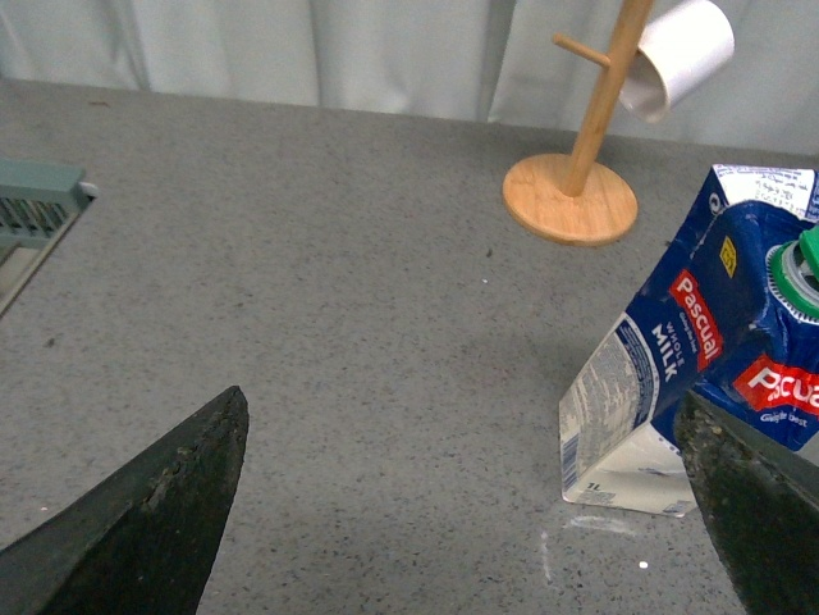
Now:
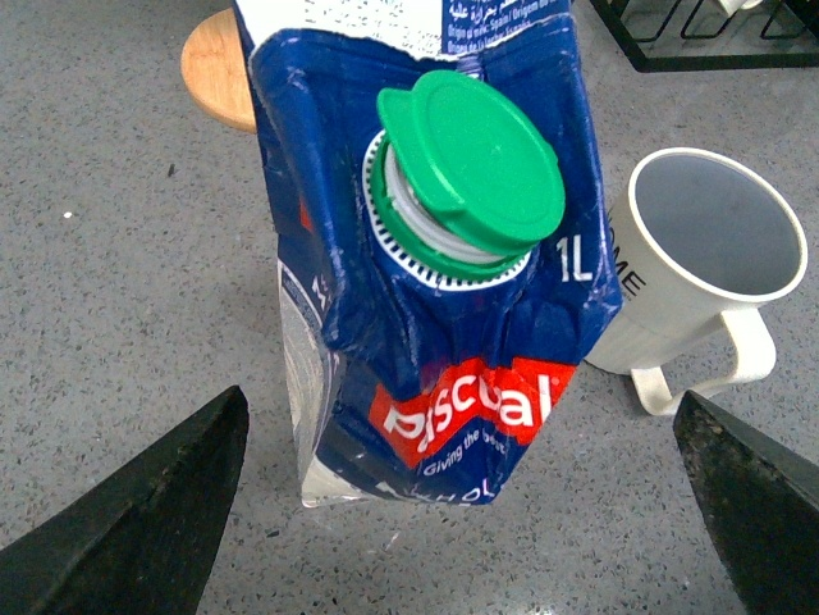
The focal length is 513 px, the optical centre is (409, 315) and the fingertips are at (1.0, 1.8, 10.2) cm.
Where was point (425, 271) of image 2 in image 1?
[794, 310]
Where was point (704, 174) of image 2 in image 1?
out of view
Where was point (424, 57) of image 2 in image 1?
[802, 219]
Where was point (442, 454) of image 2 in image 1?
[773, 411]
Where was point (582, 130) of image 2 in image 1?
out of view
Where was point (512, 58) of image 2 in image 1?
out of view
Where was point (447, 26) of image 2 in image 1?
[809, 206]
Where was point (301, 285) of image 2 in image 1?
[639, 330]
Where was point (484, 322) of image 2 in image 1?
[811, 346]
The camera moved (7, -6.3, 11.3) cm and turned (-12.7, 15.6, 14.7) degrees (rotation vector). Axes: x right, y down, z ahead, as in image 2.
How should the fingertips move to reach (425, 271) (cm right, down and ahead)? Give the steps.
Match in image 1: (794, 310)
Lens distortion: small
Without the rotation = (794, 310) rotated by (12.7, -15.6, -14.7) degrees = (595, 132)
Parallax in x = 595 - 425 = 170 px
Pixels from centre = 595 - 409 = 186 px
Depth = (focal length * move right - pixels from centre * move ahead) / parallax = (513 * 7 - 186 * 11.3) / 170 = (3591 - 2101.8) / 170 = 1489.2 / 170 = 8.8 cm
Right of the camera = (x - centre x) * depth / focal length = (425 - 409) * 8.8 / 513 = 0.3 cm
Down from the camera = (y - centre y) * depth / focal length = (271 - 315) * 8.8 / 513 = -0.8 cm
Offset = (right, down, depth) - fingertips = (0.3, -0.8, 8.8) - (1.0, 1.8, 10.2) = (-0.7, -2.6, -1.4) cm
Would the fingertips close on that exact spot? no
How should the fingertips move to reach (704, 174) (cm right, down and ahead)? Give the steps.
Match in image 1: out of view, so can't triangulate
Estimated depth ≈ 24.8 cm
Right of the camera ≈ 14.5 cm
Down from the camera ≈ -6.9 cm
Offset = (right, down, depth) - fingertips = (14.5, -6.9, 24.8) - (1.0, 1.8, 10.2) = (13.5, -8.7, 14.6) cm
Would the fingertips close on that exact spot? no
